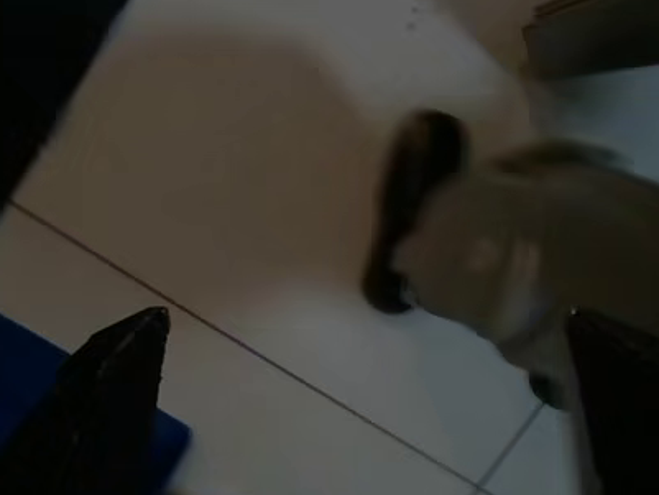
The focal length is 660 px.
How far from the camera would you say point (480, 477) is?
27.09 inches

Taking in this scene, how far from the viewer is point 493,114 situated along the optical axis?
1.972ft

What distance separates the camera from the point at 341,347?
0.632m

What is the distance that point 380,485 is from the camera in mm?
668

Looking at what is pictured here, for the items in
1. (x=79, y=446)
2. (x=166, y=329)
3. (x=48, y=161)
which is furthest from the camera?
(x=48, y=161)

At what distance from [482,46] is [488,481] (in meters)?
0.438

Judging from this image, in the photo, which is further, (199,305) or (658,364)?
(199,305)

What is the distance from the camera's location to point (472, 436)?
67.2 cm

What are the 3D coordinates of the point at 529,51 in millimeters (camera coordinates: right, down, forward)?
(179, -174, 588)

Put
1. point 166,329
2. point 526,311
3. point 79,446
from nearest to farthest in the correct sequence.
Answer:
point 79,446
point 166,329
point 526,311

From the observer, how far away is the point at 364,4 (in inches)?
22.31

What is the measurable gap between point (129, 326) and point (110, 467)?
22 mm

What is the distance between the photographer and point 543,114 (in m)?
0.607

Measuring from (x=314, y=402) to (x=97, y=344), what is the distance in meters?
0.566

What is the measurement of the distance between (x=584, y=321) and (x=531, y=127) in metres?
0.536

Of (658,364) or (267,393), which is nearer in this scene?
(658,364)

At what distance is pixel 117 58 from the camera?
55.7 centimetres

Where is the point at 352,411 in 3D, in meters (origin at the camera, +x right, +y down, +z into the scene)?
(0.023, 0.162, 0.649)

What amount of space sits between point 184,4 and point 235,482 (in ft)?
1.468

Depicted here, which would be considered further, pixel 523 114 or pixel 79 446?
pixel 523 114

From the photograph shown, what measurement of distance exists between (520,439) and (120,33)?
0.548 meters

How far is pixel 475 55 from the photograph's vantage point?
23.09 inches

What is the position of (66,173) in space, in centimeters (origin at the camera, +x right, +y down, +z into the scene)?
(-23.1, -6.5, 57.3)
